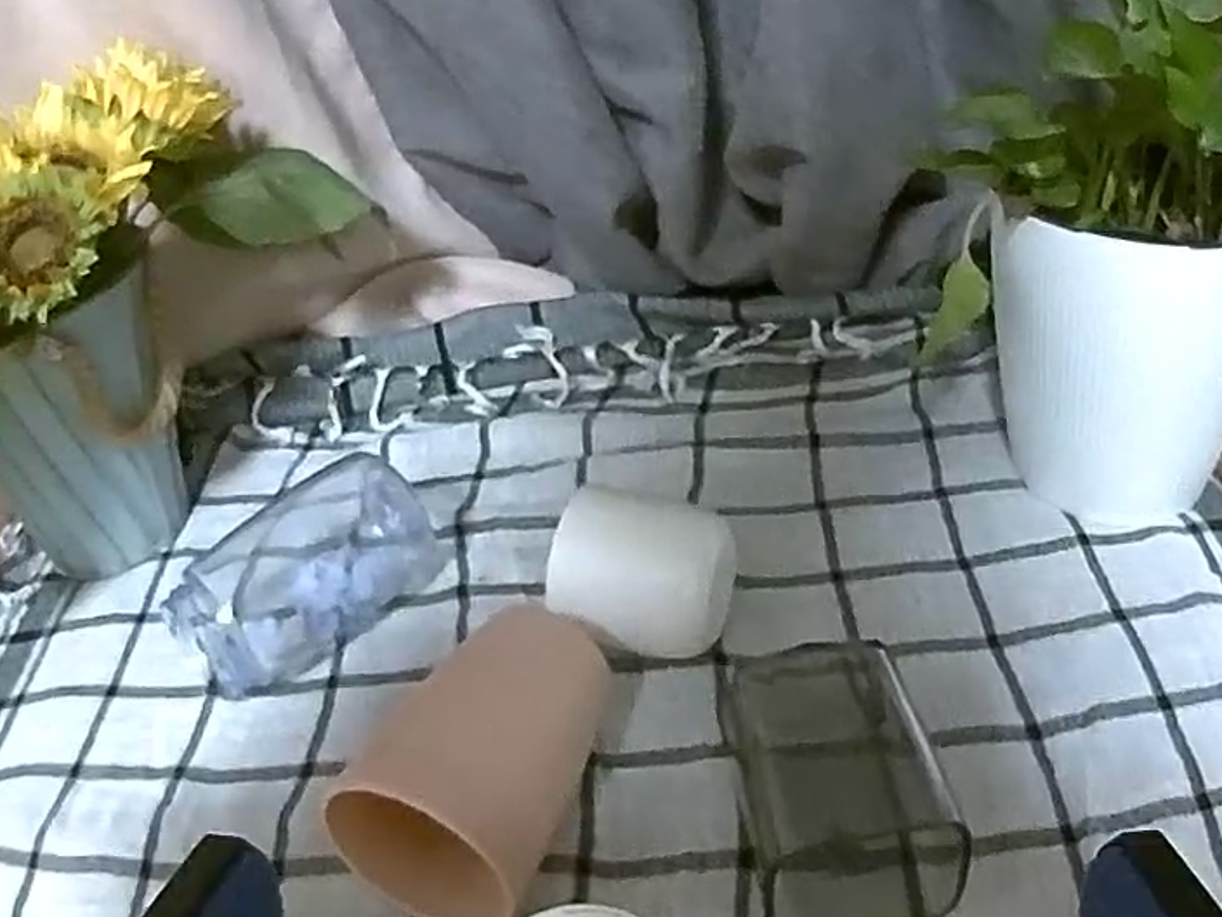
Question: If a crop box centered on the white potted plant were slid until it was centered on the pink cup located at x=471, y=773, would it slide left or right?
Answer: left

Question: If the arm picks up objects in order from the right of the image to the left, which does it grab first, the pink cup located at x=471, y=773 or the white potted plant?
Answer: the white potted plant

